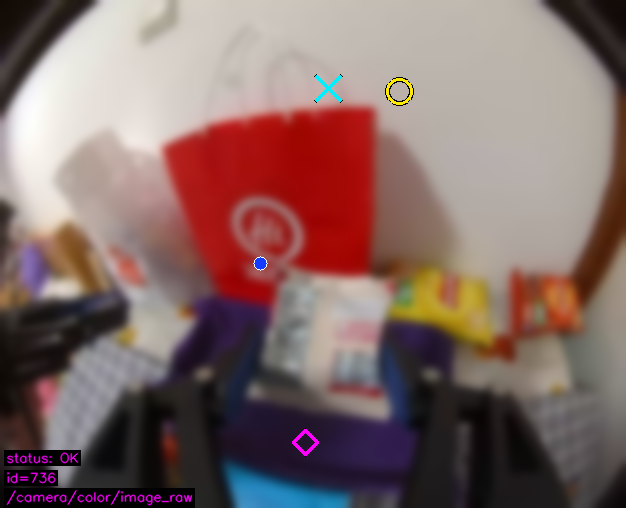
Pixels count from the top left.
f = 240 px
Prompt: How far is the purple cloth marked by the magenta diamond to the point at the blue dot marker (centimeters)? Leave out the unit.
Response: 22.1

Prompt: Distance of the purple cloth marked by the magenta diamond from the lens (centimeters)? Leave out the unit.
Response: 21.3

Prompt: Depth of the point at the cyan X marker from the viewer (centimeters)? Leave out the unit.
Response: 23.5

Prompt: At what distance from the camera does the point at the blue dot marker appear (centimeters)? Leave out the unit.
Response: 29.5

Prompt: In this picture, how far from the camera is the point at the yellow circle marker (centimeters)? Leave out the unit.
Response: 22.1

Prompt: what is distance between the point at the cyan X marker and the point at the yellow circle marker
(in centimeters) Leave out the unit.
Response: 8.5

